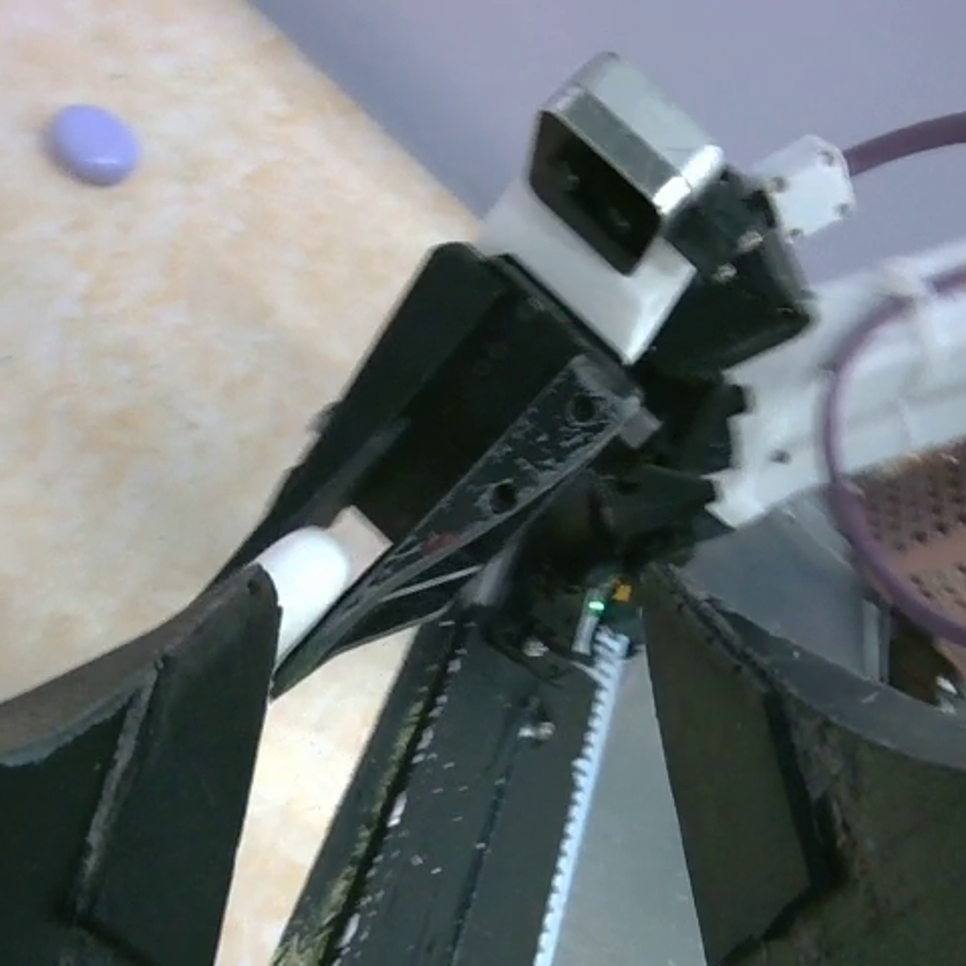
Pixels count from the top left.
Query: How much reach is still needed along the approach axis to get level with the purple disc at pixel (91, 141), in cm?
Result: 36.8 cm.
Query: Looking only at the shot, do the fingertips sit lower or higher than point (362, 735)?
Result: Higher.
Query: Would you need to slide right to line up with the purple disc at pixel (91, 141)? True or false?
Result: False.
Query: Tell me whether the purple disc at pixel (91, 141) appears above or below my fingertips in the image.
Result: Above.
